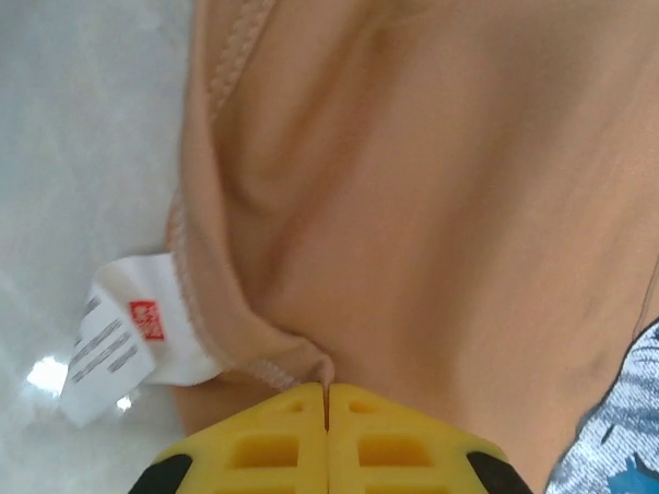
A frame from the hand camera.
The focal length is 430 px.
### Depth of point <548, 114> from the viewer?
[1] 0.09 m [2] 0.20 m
[1] 0.09 m

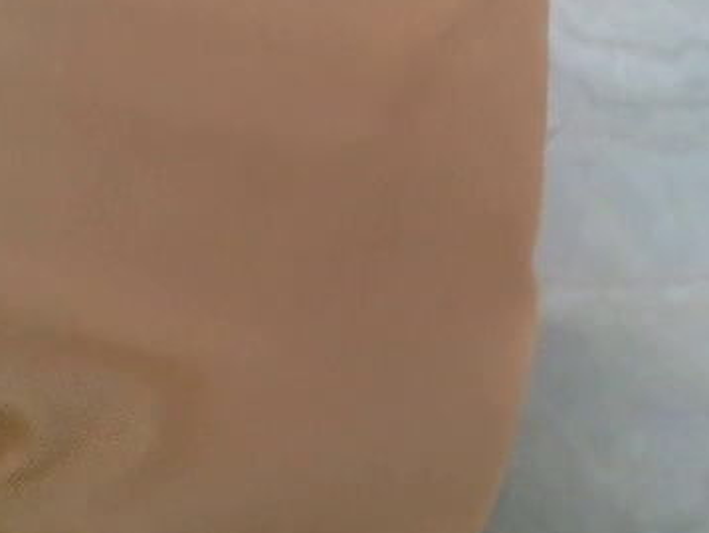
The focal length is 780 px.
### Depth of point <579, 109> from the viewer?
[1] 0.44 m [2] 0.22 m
[2] 0.22 m

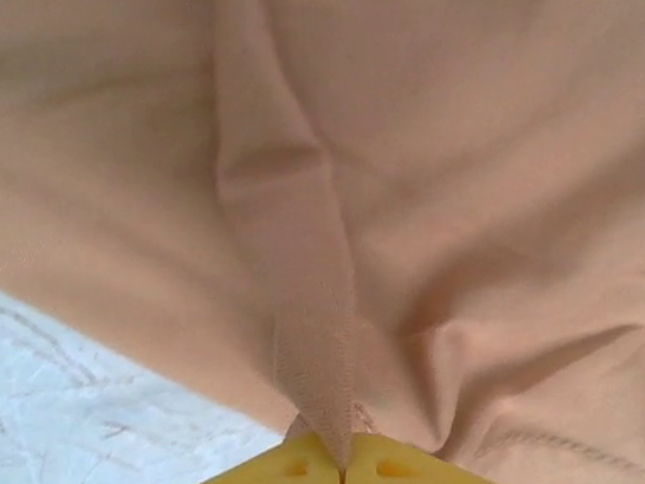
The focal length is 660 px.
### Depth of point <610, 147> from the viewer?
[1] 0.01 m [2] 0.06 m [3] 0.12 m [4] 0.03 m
[3] 0.12 m

